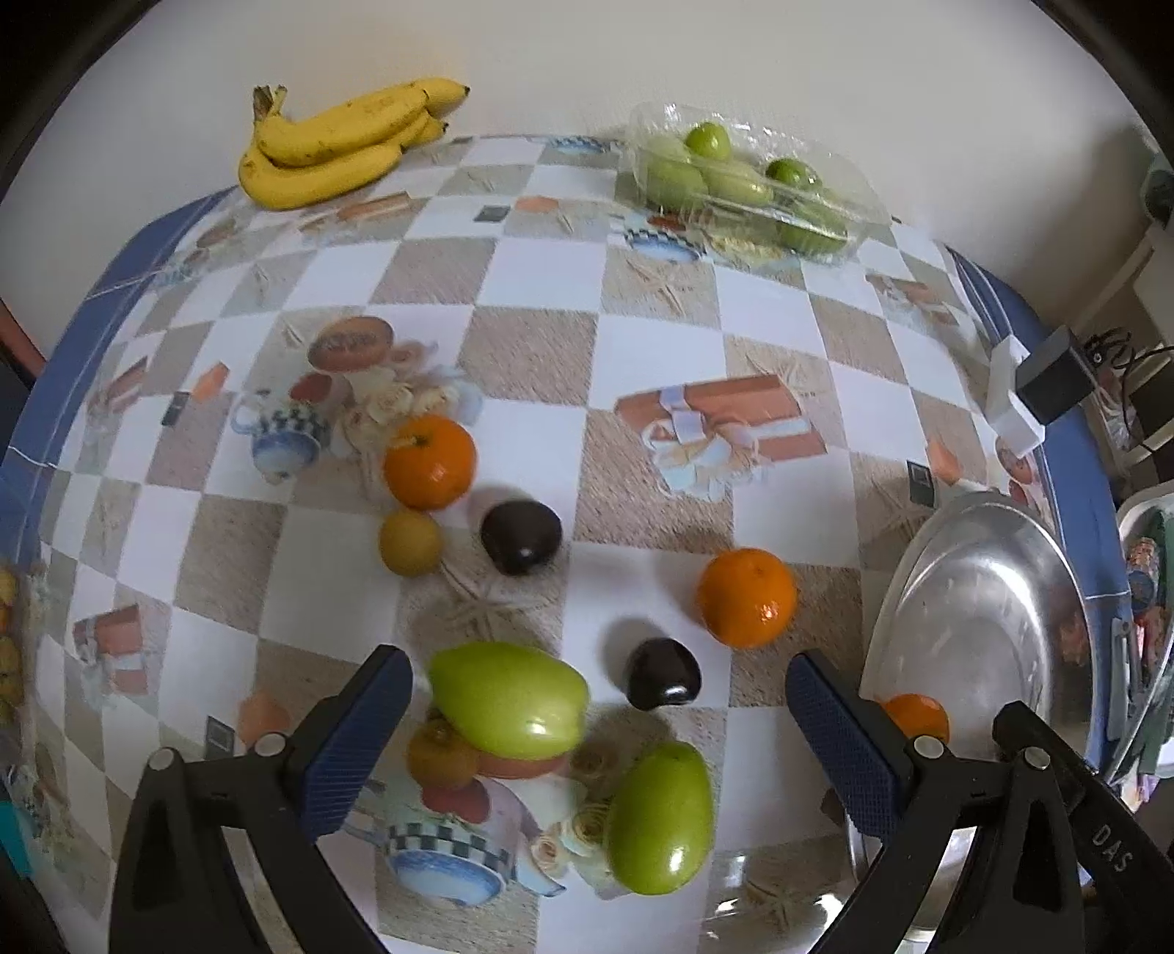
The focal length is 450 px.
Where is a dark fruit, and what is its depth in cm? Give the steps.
Pixel: (663, 681)
Edges: (624, 679), (699, 665)
Size in the image = √((699 - 624)² + (679 - 665)²) = 76 px
Real size ≈ 2.6 cm
Distance = focal length × real size / size in the image = 450 × 2.6 / 76 = 15.4 cm
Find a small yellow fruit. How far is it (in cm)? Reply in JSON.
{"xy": [410, 540], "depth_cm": 15.2}
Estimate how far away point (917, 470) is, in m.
0.204
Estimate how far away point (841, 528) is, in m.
0.189
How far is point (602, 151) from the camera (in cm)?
29.7
